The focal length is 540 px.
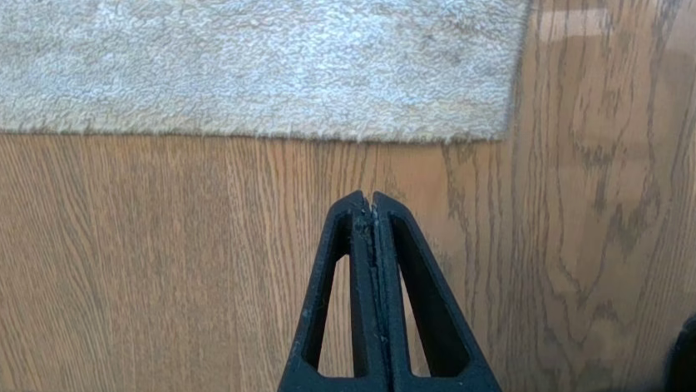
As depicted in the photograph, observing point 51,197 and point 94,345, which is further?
point 94,345

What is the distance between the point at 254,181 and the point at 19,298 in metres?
0.27

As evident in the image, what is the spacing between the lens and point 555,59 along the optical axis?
443mm

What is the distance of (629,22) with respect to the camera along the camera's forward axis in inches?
17.10

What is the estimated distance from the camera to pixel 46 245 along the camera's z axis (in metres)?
0.49

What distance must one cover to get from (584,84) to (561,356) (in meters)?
0.27

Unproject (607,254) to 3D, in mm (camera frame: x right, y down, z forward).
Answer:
(237, 55, 501)

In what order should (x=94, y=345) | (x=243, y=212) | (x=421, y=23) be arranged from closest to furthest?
(x=421, y=23) < (x=243, y=212) < (x=94, y=345)

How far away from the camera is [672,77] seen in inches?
17.64

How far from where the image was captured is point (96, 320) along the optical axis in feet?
1.70

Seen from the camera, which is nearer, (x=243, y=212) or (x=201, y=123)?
(x=201, y=123)

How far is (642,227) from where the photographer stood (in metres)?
0.49

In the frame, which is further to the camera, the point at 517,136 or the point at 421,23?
the point at 517,136

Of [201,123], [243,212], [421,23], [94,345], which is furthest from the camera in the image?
[94,345]

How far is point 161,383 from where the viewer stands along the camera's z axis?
0.55 m

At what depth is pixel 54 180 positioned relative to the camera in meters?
0.47

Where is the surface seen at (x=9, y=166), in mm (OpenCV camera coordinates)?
(-303, -26, 466)

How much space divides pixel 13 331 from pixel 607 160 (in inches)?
23.30

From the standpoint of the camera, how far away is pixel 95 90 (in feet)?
1.43

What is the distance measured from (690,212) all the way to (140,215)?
493 mm

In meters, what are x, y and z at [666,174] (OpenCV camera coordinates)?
(0.272, -0.017, 0.475)

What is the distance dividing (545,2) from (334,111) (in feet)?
0.59
